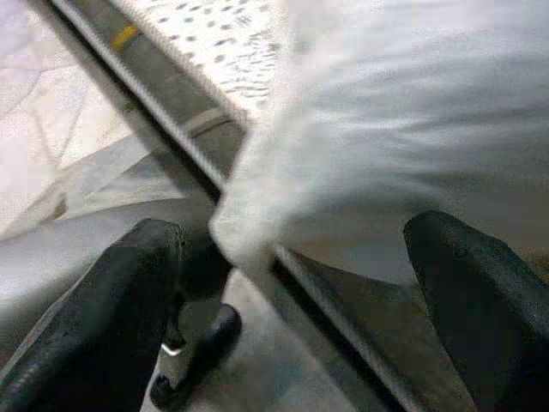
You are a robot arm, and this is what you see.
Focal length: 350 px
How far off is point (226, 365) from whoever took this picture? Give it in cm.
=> Its depth is about 57.5 centimetres.
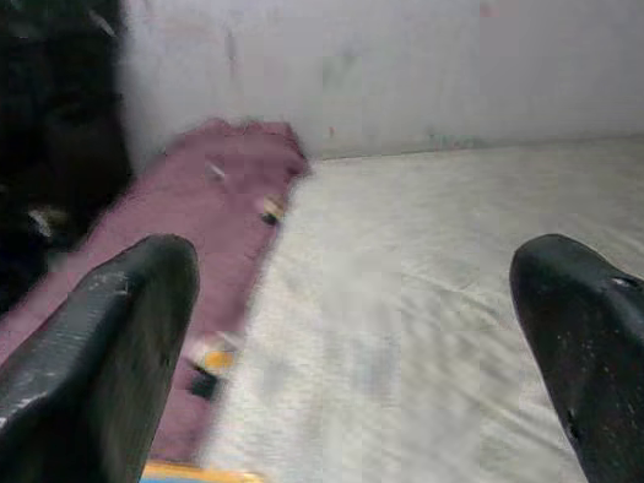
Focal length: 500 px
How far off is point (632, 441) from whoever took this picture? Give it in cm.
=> Its depth is about 6.7 centimetres.
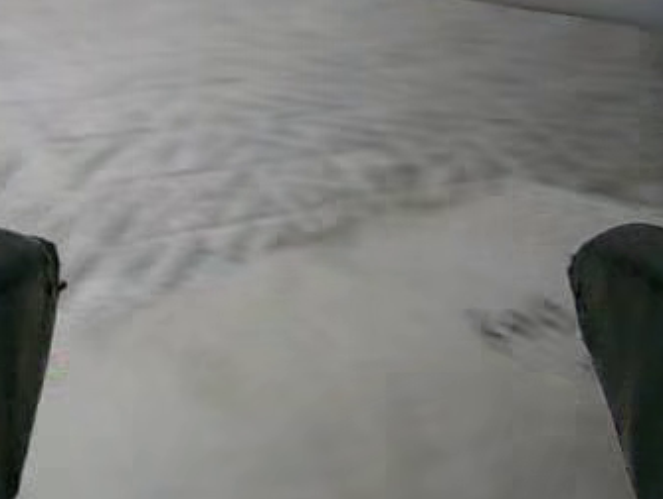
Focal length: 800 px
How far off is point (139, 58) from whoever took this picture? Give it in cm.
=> Its depth is about 98.8 centimetres.
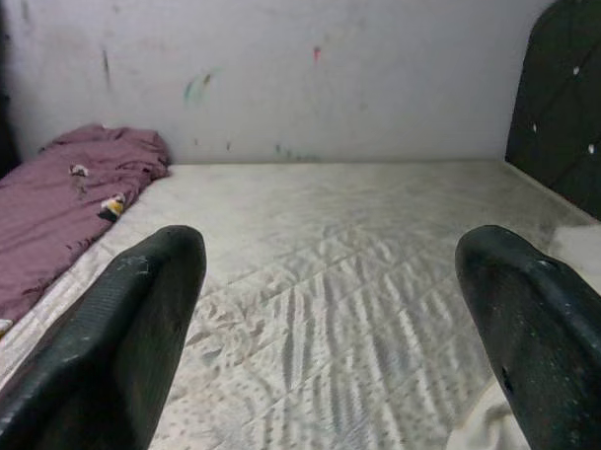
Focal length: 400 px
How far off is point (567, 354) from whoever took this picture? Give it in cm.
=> Its depth is about 6.2 centimetres.
